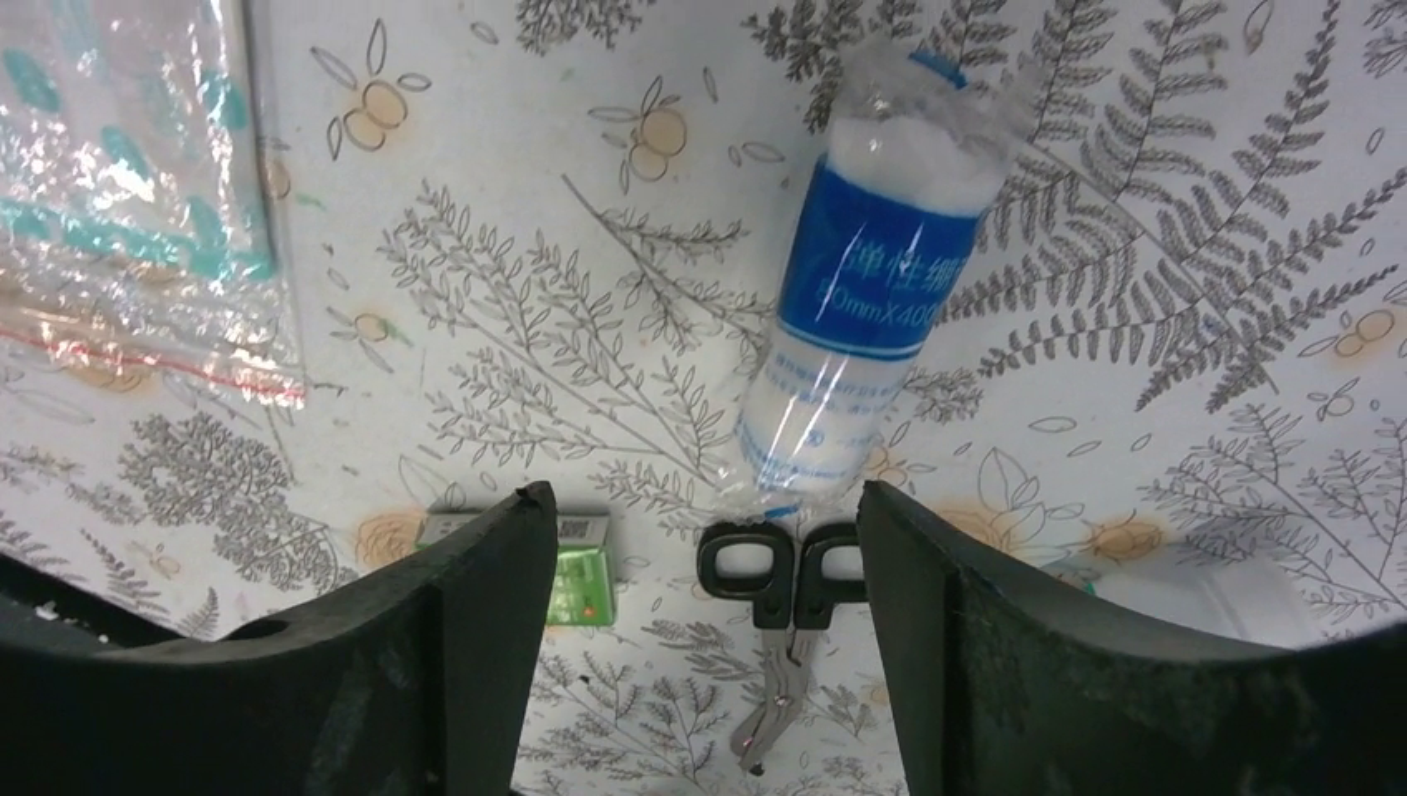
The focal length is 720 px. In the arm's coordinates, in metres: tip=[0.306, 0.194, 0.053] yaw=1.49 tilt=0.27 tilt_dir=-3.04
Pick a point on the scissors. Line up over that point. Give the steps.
Scissors: at (793, 596)
Where the gripper would land: (717, 367)
Error right in the image ≈ 0.025 m
Error up in the image ≈ -0.089 m
Image right, in the arm's axes = (cos(yaw), sin(yaw)) = (cos(1.49), sin(1.49)) = (0.081, 0.997)
Image up, in the arm's axes = (-sin(yaw), cos(yaw)) = (-0.997, 0.081)
Move = error right × image right + error up × image up = 0.025 × (0.081, 0.997) + (-0.089) × (-0.997, 0.081) = (0.091, 0.018) m
New position = tip + move = (0.306, 0.194) + (0.091, 0.018) = (0.397, 0.212) m
Length of the move = √(0.091² + 0.018²) = 0.093 m
Already lined up (within 0.02 m)? 0.093 ≥ 0.02, so no
